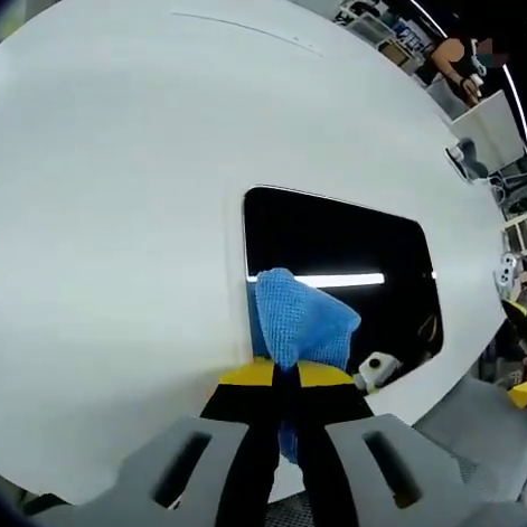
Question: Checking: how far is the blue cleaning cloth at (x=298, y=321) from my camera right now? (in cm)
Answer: roughly 11.9 cm

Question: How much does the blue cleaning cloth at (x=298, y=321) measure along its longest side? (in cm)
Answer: roughly 6.9 cm

